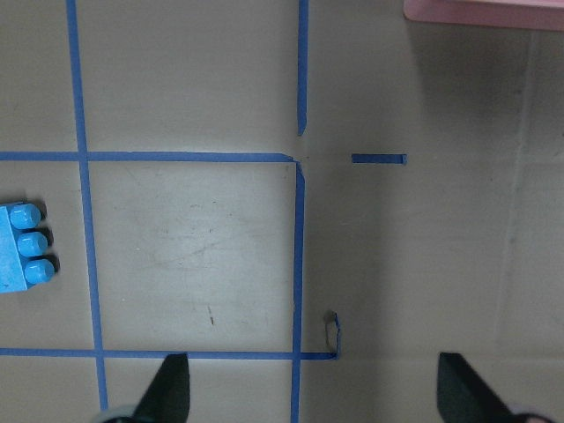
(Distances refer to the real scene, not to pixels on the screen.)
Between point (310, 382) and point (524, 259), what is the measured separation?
29.4 centimetres

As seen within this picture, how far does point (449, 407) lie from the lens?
134 millimetres

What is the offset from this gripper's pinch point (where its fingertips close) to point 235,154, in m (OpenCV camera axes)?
(-0.066, -0.122, 0.291)

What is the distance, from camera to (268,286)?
482 millimetres

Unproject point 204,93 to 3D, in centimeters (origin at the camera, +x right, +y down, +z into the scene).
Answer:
(-8.6, -12.8, 43.9)

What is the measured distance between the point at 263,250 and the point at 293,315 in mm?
88

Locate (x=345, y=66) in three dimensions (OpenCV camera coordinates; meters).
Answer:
(0.065, -0.155, 0.433)

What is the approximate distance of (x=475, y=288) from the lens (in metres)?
0.481

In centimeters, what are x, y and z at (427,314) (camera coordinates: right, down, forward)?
(17.1, 12.1, 48.8)

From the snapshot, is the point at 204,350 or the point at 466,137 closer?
the point at 466,137

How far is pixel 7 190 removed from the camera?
0.460 metres

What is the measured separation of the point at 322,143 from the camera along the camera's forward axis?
44.9 centimetres

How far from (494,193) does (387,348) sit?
0.724ft

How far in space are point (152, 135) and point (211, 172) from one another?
74mm

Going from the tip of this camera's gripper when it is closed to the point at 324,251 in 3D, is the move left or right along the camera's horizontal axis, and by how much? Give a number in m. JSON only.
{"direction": "right", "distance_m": 0.034}

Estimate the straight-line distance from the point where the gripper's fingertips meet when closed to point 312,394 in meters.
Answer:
0.388

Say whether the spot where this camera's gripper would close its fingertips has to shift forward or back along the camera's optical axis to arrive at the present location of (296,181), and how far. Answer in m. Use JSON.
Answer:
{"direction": "forward", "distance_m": 0.297}

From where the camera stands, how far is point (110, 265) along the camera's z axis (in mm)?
478

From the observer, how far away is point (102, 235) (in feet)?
1.544

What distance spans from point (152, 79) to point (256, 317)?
0.963ft

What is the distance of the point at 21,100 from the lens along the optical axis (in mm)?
441

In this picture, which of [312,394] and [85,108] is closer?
[85,108]

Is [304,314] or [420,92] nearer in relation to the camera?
[420,92]

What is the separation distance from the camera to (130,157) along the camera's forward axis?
0.453 metres

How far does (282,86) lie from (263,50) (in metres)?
0.041
